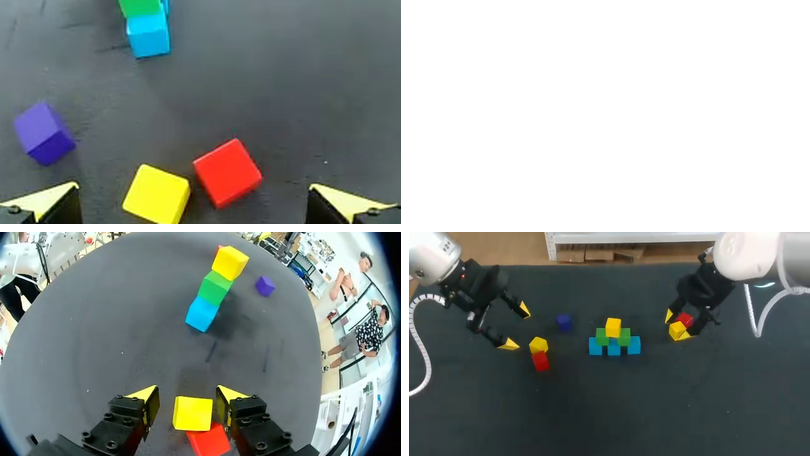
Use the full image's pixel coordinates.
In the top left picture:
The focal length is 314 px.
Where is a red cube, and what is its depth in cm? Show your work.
Pixel: (226, 171)
Edge pixels: (204, 187), (251, 158)
Apparent size = √((251 − 204)² + (187 − 158)²) = 55 px
True size ≈ 3.3 cm
Depth = focal length × true size / apparent size = 314 × 3.3 / 55 = 18.8 cm
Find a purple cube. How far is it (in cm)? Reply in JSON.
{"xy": [42, 132], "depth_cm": 19.6}
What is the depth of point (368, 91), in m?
0.228
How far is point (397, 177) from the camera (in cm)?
18.7
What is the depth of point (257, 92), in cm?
23.5
